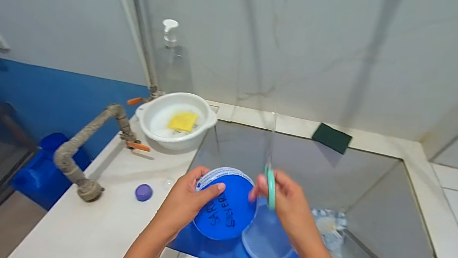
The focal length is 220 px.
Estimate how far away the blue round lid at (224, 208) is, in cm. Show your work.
Opposite edges: (224, 166), (224, 240)
Physical size: about 12.7 cm
Size in the image = 240 - 166 = 74 px
Distance from the camera = focal length * physical size / size in the image = 220 * 12.7 / 74 = 37.8 cm
